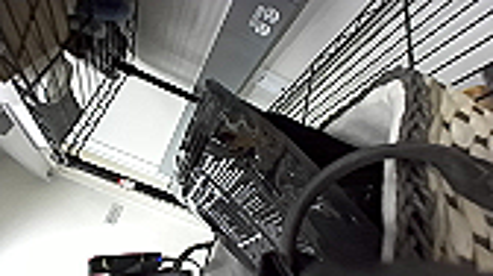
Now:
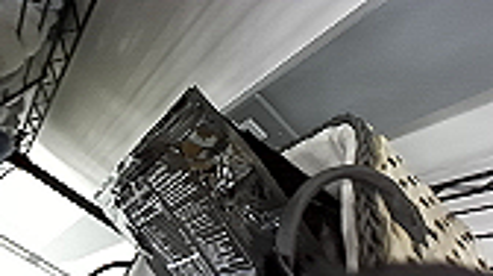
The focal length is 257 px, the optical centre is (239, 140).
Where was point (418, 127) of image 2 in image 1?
out of view
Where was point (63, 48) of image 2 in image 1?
out of view
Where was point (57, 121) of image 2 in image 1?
[145, 29]
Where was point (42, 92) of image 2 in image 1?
out of view
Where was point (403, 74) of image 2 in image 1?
out of view
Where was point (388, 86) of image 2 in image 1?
out of view
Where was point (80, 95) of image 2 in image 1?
out of view
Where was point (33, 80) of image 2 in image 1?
out of view
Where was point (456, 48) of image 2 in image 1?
out of view
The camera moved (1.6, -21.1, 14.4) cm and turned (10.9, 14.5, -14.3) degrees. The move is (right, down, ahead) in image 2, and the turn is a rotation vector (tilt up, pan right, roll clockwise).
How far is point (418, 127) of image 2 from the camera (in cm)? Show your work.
Match in image 1: out of view, so can't triangulate
Depth ≈ 31.6 cm
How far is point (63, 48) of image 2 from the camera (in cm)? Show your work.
Match in image 1: out of view, so can't triangulate
Depth ≈ 34.7 cm
